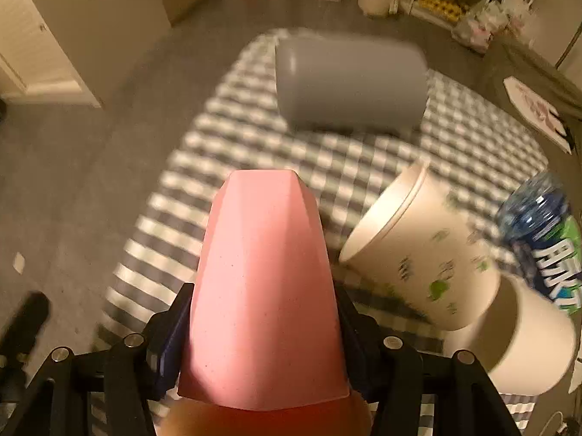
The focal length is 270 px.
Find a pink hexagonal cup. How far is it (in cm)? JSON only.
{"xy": [264, 346], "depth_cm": 7.6}
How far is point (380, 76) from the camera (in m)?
0.137
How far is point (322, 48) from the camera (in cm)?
13.8
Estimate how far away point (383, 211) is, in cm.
13.8
